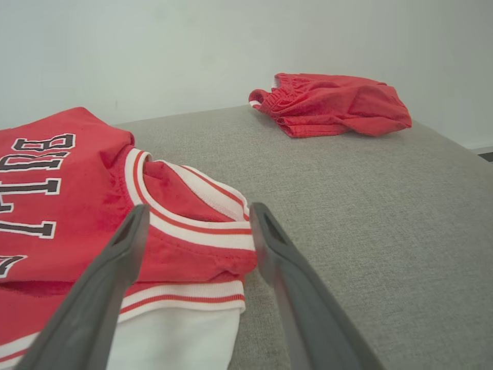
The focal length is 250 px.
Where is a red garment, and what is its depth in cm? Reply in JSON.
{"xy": [318, 104], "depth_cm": 28.6}
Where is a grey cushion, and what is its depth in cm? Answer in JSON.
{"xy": [407, 219], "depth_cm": 18.9}
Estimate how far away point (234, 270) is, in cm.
14.6
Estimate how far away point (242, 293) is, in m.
0.148
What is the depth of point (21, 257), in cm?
16.4
